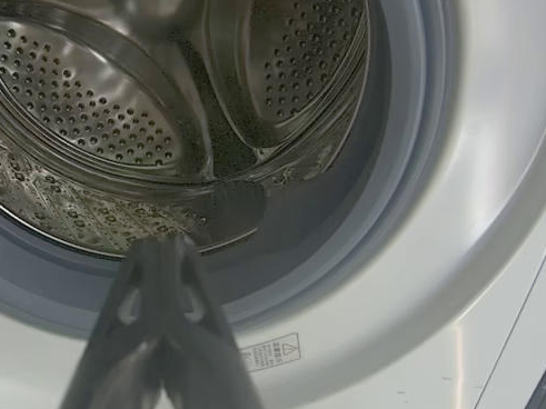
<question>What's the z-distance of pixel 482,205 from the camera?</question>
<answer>34.7 centimetres</answer>
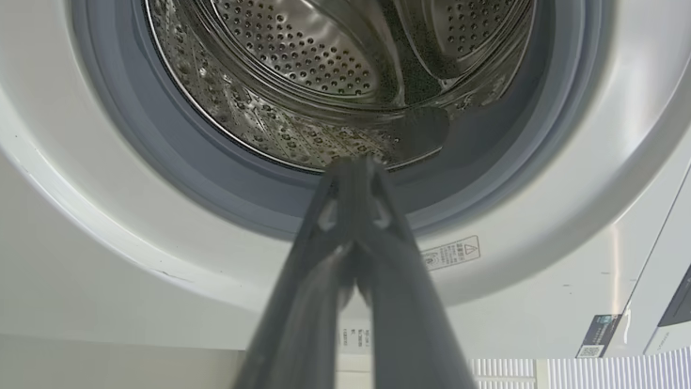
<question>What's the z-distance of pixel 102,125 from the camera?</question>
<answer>34.4 centimetres</answer>
